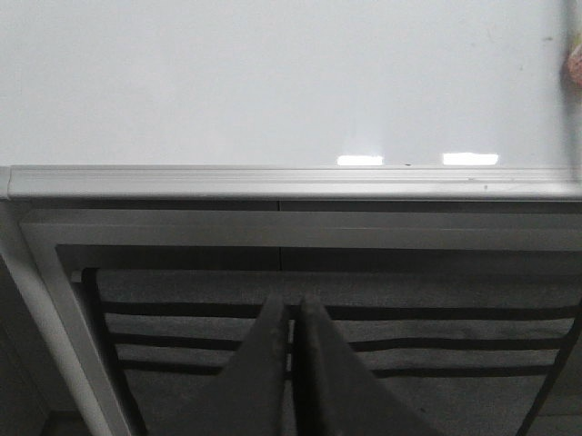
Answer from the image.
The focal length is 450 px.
Which is the more faraway one, the spot at 245,360 or the board at 273,82? Answer in JSON.
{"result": "board at 273,82"}
Can you tell how far the spot at 72,213 is from the camera in millimetres? Answer in JSON.
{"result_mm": 311}
I need the actual distance from the board at 273,82 to the spot at 128,33, not the on-screen one. (in millimetres) Answer in JSON.
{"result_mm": 92}
Estimate the distance from the camera to the spot at 8,17. (in millimetres) Answer in JSON.
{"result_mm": 274}
Could you tell me how far apart the spot at 126,47 and the spot at 72,213 really are in millimetres? Answer in JSON.
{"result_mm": 120}
I want to know how far the spot at 126,47 is from the camera. (in millimetres) Answer in JSON.
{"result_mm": 272}
In this picture, how far from the camera is the spot at 128,33 in millimetres? Answer in JSON.
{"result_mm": 271}
From the camera, how far is the spot at 526,135 in millimetres? Answer in JSON.
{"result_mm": 262}
